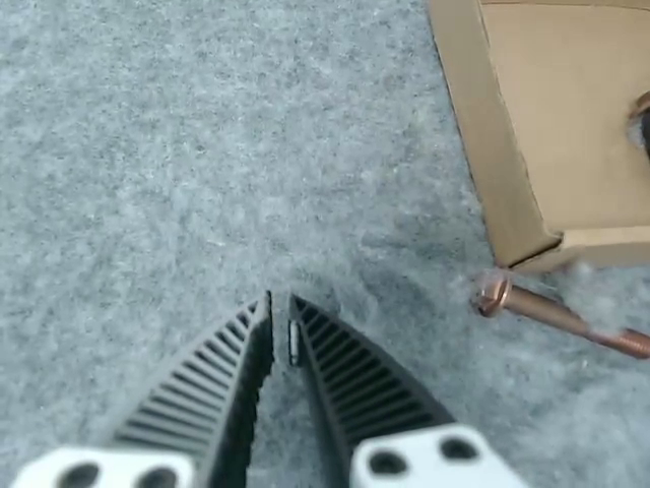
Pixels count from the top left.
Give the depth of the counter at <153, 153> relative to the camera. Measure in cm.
18.9 cm.
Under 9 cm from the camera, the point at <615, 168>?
No.
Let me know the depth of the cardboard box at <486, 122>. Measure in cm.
18.0 cm.
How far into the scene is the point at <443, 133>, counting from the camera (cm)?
20.1 cm.
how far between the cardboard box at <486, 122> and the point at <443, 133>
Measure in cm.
2.4 cm.
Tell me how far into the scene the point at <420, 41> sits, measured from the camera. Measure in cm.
22.1 cm.
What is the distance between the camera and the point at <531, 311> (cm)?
16.8 cm.
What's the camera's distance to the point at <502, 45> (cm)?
22.2 cm.
